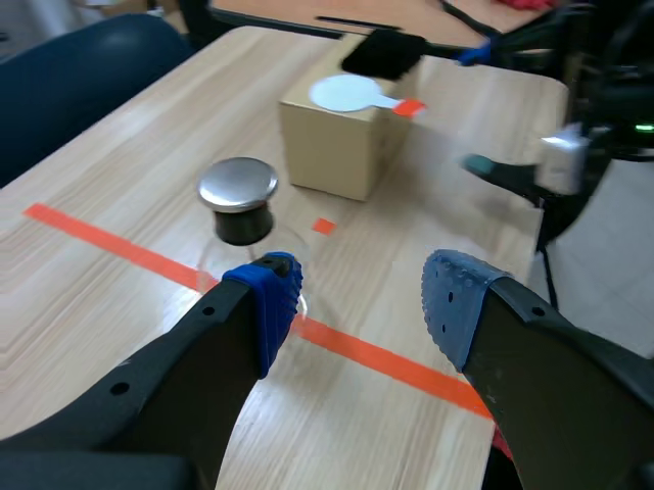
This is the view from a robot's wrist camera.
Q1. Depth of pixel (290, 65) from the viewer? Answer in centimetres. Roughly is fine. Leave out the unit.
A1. 66

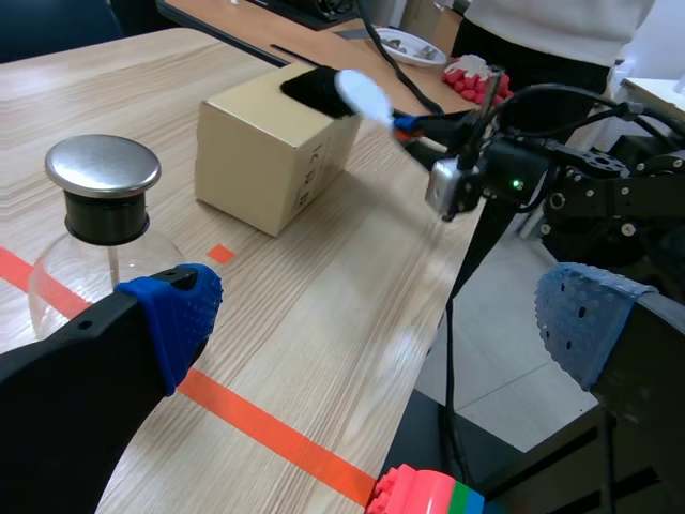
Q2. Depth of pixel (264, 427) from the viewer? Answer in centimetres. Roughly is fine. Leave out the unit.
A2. 29

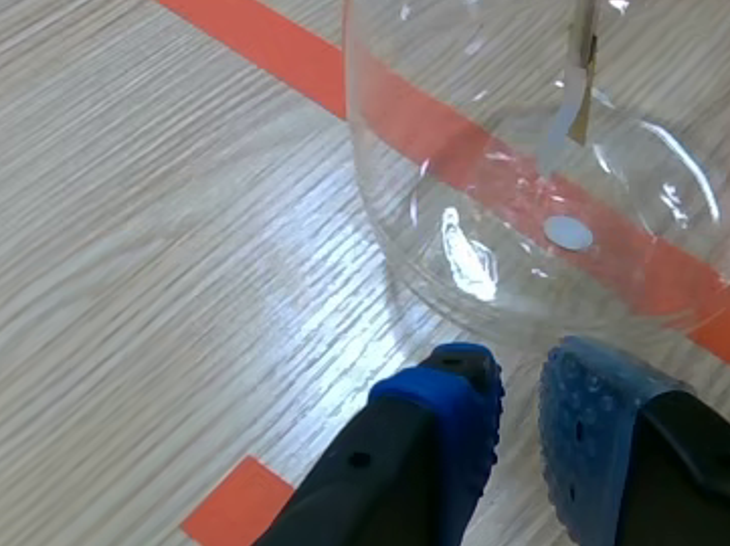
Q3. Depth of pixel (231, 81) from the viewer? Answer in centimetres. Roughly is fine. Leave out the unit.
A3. 24

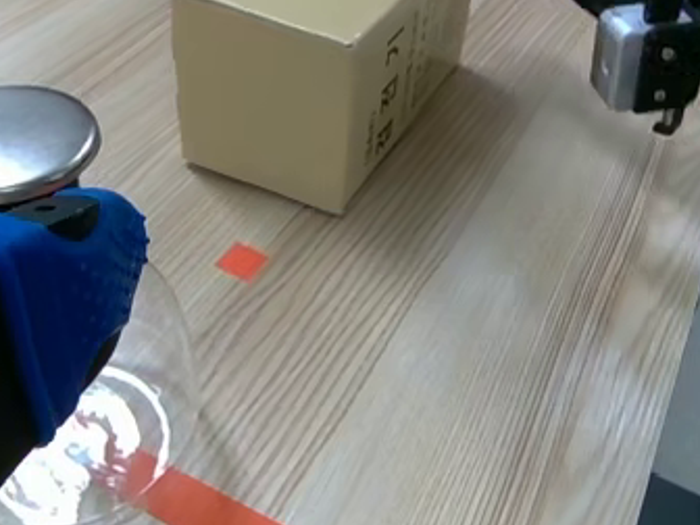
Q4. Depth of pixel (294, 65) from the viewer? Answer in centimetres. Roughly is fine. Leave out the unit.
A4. 37

